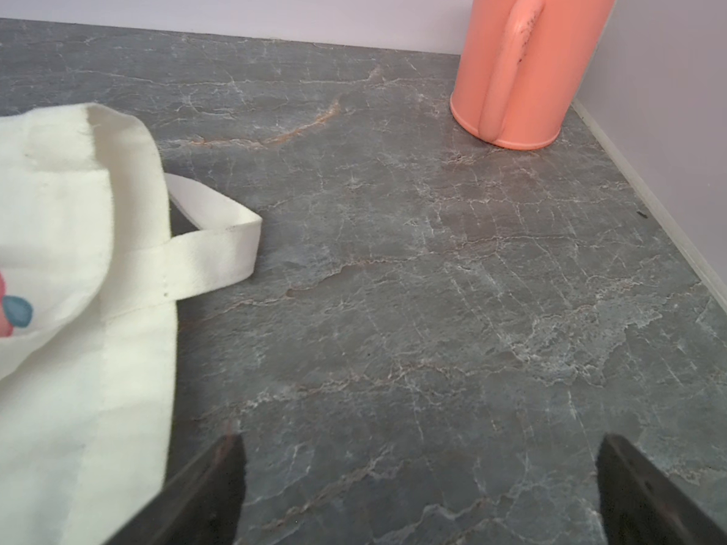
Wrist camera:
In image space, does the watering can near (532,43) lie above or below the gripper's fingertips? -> Above.
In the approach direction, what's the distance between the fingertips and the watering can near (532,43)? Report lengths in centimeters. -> 23 cm.
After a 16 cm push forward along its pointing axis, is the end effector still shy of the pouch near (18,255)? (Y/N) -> N.
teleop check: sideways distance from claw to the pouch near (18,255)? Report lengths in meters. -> Left: 0.15 m.
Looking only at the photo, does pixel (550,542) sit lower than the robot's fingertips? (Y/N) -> Y.
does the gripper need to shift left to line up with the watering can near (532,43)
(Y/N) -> N.
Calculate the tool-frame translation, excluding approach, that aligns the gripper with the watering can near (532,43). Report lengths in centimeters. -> Right: 7 cm / up: 7 cm.
